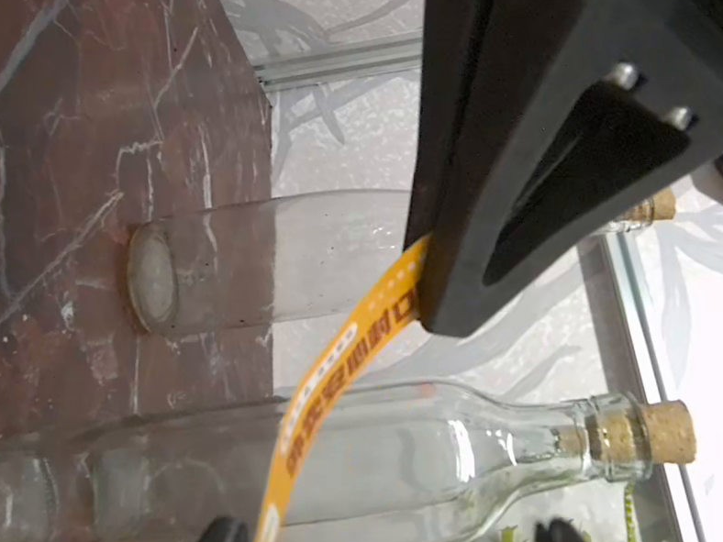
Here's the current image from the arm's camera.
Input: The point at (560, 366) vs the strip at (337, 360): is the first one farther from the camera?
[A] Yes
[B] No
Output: A
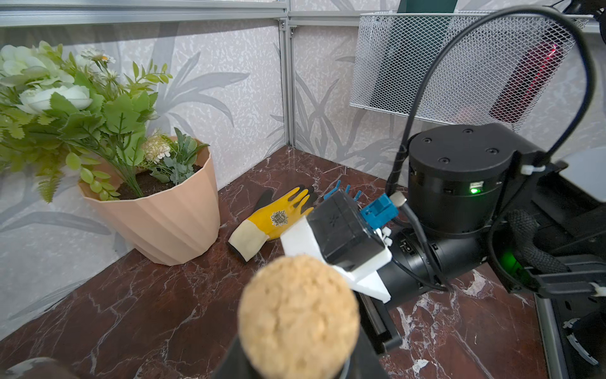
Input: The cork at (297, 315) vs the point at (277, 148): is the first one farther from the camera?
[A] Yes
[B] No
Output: B
